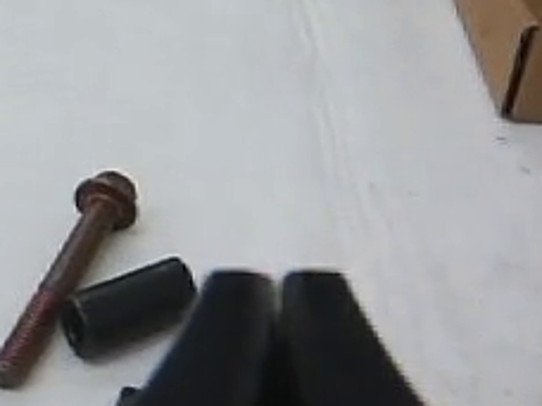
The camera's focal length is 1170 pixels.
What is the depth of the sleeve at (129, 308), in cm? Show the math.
True size ≈ 1.8 cm
Edges: (118, 277), (141, 339)
Size in the image = √((141 − 118)² + (339 − 277)²) = 66 px
Distance = focal length × true size ÷ size in the image = 1170 × 1.8 ÷ 66 = 31.9 cm
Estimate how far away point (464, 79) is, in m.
0.450
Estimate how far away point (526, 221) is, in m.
0.383
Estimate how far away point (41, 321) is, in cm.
31.2
